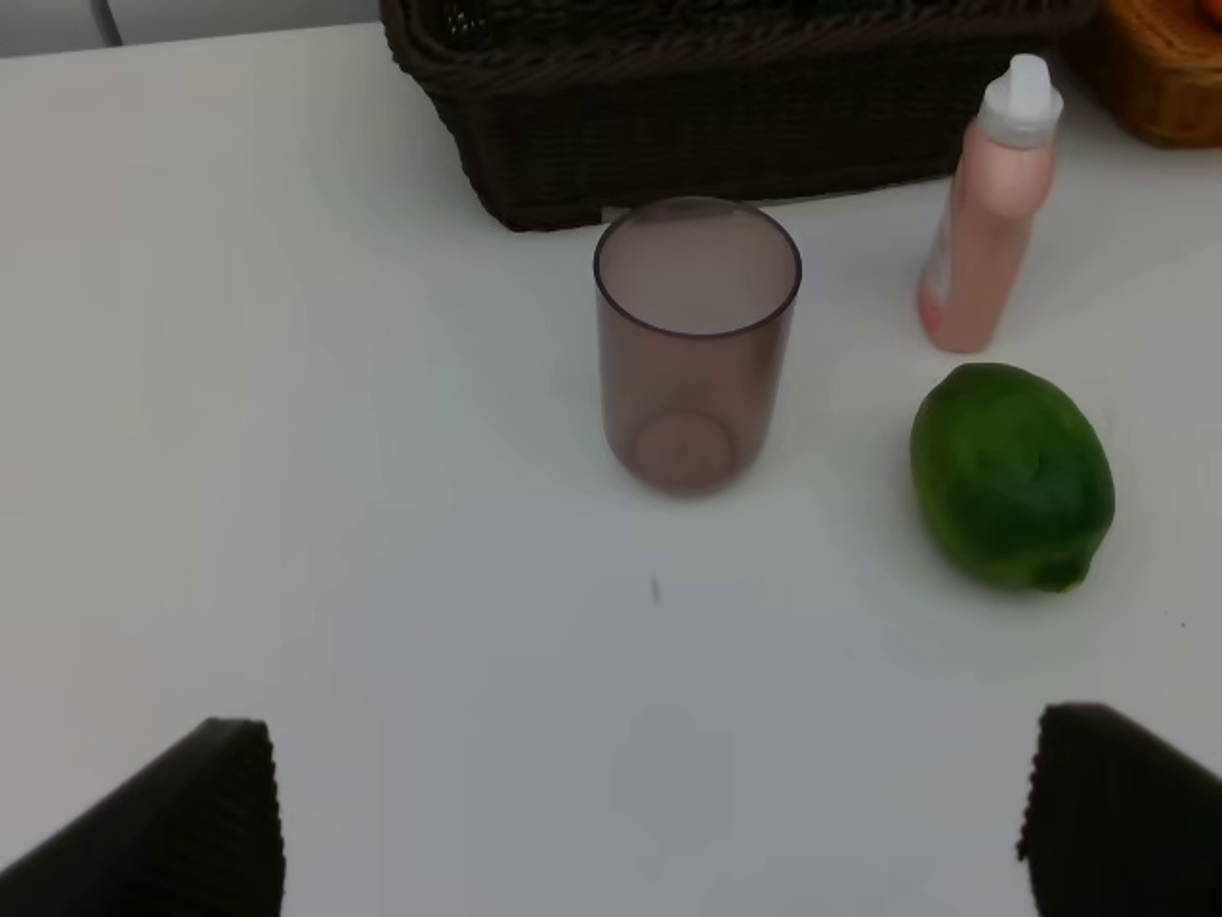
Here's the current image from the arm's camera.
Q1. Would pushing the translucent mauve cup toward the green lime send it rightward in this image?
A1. Yes.

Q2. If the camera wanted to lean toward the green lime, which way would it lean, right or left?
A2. Right.

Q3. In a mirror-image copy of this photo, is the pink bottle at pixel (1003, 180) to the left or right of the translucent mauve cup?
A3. Left.

